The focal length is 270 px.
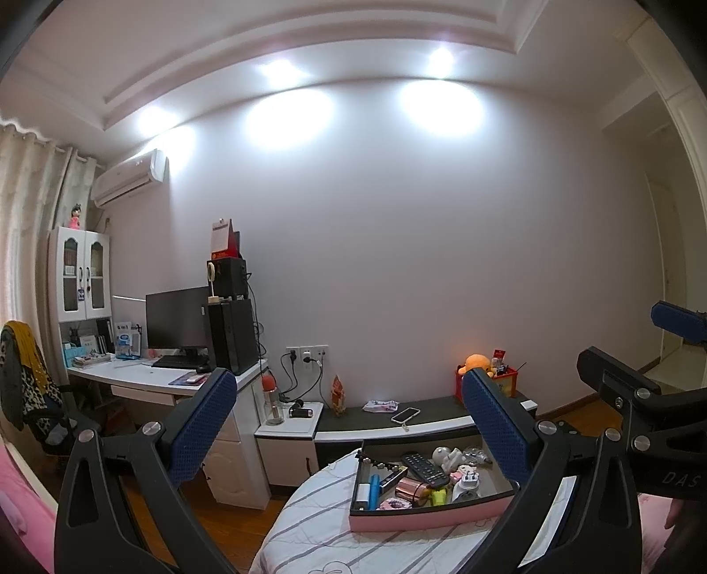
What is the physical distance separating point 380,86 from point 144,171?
1.790m

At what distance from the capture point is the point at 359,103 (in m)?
1.495

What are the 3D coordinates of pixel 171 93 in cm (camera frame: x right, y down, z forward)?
(-120.0, -135.2, 119.6)

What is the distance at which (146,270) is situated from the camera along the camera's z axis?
1.597m

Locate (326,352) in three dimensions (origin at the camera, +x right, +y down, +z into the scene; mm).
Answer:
(-114, 347, 1514)

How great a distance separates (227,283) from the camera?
4.150 feet

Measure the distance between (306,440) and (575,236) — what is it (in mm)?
2154

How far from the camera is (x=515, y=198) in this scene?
1.447 metres

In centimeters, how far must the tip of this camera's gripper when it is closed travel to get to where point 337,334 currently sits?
139.7

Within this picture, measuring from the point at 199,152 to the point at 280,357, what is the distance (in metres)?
1.541

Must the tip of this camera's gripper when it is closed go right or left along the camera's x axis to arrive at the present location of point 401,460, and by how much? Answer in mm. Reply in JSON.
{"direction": "right", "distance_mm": 120}

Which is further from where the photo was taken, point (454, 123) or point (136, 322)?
point (136, 322)

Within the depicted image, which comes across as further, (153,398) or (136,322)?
(136,322)

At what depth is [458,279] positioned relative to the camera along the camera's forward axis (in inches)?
57.97

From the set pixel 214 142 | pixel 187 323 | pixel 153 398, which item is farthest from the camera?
pixel 214 142

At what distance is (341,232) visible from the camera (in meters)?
1.505

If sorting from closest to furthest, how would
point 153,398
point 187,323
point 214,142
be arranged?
1. point 153,398
2. point 187,323
3. point 214,142

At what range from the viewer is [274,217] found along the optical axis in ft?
5.013

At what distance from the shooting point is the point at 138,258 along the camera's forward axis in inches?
63.16

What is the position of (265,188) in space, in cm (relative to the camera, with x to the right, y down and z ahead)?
(-49.5, -62.3, 153.2)

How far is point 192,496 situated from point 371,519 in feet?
4.718

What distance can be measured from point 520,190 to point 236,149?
1.911 metres

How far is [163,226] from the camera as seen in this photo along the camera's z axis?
1.586 m

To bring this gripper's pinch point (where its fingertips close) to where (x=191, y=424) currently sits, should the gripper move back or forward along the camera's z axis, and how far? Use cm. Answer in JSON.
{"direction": "back", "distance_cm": 6.0}

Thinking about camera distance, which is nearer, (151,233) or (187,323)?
(187,323)

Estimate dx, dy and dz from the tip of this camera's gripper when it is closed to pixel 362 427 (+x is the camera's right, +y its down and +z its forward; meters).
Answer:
(0.076, 0.647, 1.105)

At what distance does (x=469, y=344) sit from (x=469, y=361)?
0.583 ft
